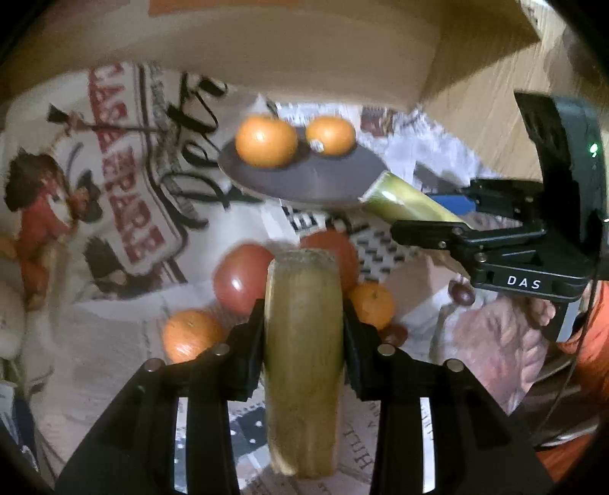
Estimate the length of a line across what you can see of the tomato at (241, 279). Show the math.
True size ≈ 4.2 cm
Edge pixels: (227, 308), (259, 244)
Size in the image = sqrt((259 - 227)^2 + (308 - 244)^2) = 72 px
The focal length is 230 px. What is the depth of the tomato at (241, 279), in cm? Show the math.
Depth = focal length * true size / size in the image = 230 * 4.2 / 72 = 13.4 cm
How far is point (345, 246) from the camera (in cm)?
15.7
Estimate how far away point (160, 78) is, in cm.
14.9
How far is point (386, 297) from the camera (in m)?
0.140
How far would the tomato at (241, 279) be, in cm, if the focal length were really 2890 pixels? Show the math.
Depth = focal length * true size / size in the image = 2890 * 4.2 / 72 = 168.6 cm
